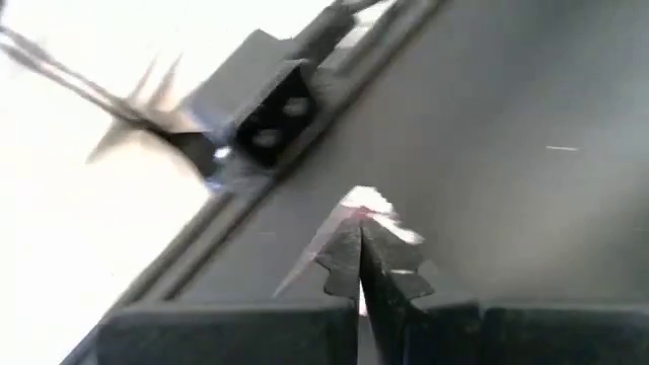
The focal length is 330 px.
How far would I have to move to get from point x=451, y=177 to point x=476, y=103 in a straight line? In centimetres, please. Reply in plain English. Roughly 3.7 cm in a straight line.
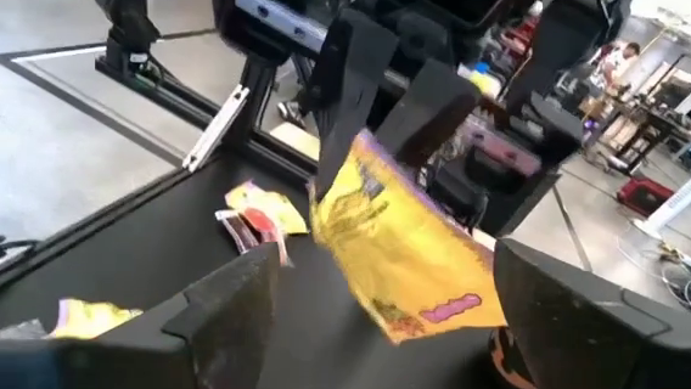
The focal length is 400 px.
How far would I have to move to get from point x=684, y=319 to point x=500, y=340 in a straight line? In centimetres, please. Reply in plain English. Roughly 45.0 cm in a straight line.
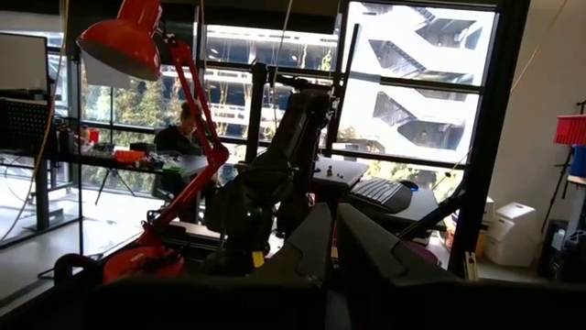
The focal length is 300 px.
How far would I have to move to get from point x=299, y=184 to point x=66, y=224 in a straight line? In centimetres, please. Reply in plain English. Roughly 301.0 cm in a straight line.
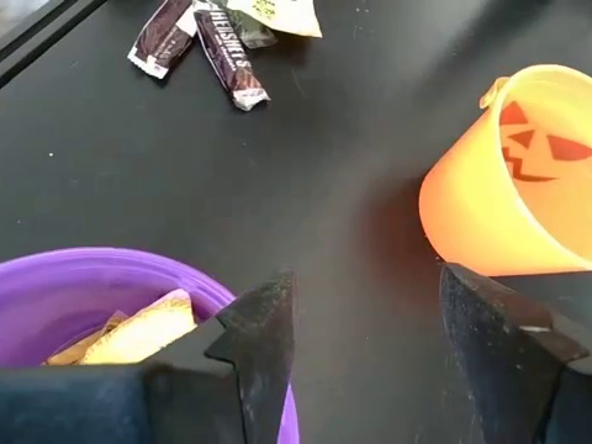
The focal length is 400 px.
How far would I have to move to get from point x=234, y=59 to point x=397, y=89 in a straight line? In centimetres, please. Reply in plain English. Roughly 15.2 cm in a straight line.
